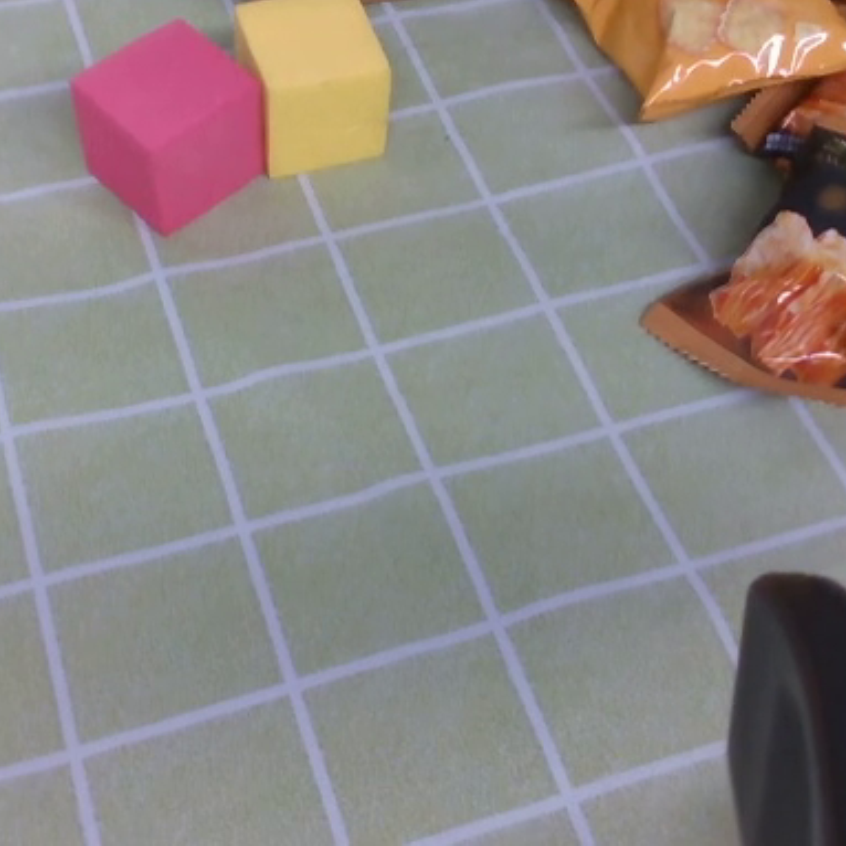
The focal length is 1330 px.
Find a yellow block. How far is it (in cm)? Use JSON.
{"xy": [314, 51], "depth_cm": 37.3}
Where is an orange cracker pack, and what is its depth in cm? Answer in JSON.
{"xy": [707, 16], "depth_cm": 40.2}
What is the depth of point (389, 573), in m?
0.319
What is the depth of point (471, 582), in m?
0.319
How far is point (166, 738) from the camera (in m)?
0.294
